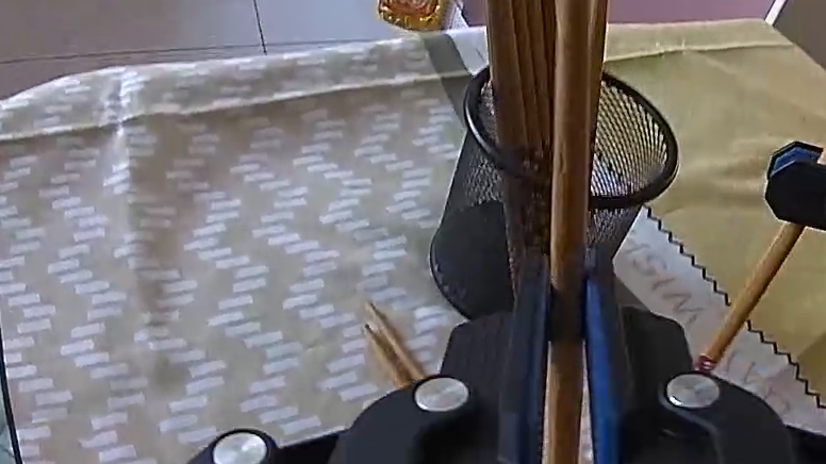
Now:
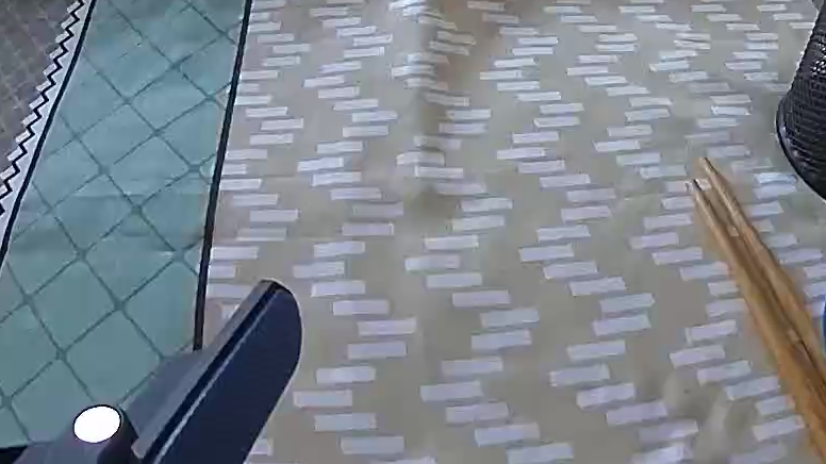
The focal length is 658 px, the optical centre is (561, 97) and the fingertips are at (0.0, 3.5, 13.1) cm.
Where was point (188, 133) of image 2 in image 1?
out of view
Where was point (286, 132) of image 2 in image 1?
[44, 318]
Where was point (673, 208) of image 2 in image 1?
[350, 350]
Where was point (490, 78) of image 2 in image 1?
[192, 248]
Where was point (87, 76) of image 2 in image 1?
out of view
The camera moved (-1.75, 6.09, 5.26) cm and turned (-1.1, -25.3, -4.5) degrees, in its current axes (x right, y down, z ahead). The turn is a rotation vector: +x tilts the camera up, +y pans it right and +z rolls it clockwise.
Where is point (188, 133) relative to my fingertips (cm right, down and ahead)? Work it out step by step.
In image 1: out of view, so can't triangulate
Depth ≈ 21.1 cm
Right of the camera ≈ -13.5 cm
Down from the camera ≈ 1.3 cm
From the fingertips = (right, down, depth) - fingertips = (-13.5, 1.3, 21.1) - (0.0, 3.5, 13.1) = (-13.5, -2.2, 8.0) cm
Between the fingers? no
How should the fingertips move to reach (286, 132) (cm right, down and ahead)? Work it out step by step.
In image 1: (44, 318)
Lens distortion: too large to triangulate
Depth ≈ 21.7 cm
Right of the camera ≈ -9.6 cm
Down from the camera ≈ 1.2 cm
From the fingertips = (right, down, depth) - fingertips = (-9.6, 1.2, 21.7) - (0.0, 3.5, 13.1) = (-9.6, -2.3, 8.6) cm
Between the fingers? no
